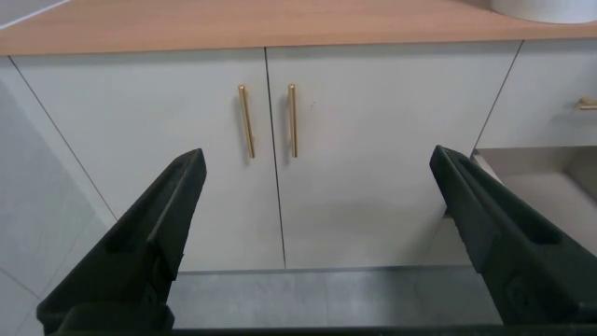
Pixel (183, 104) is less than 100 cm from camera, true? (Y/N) Y
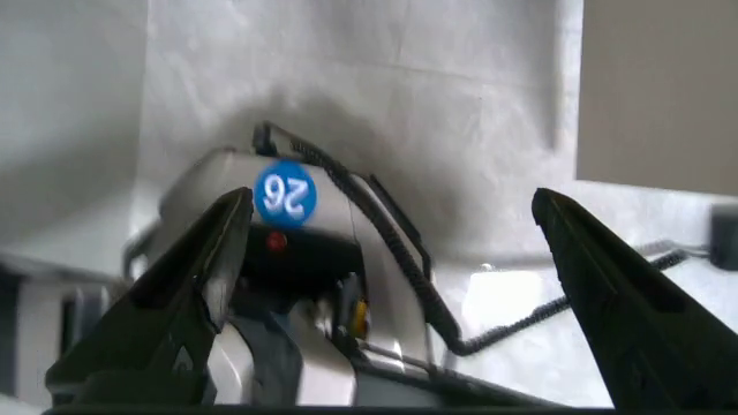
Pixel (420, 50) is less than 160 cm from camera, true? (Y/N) Y
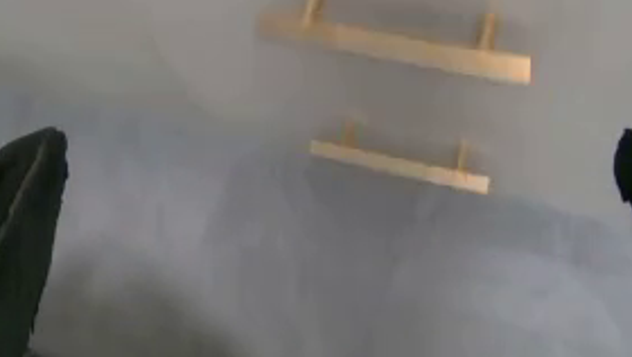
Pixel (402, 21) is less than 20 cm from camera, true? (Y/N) N
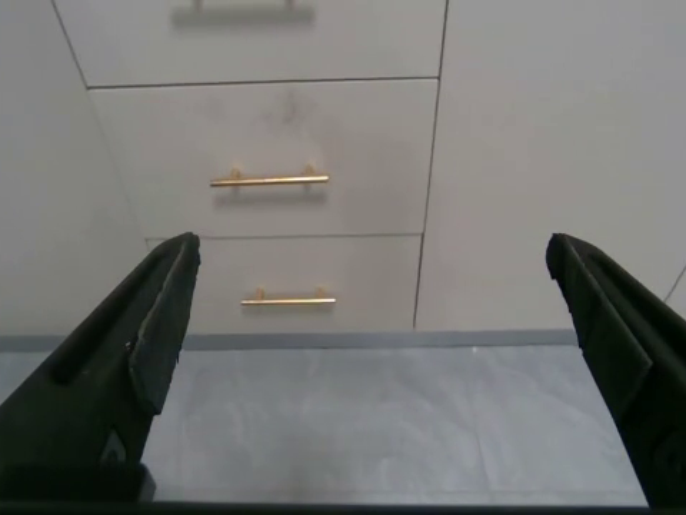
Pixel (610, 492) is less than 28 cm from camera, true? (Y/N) N
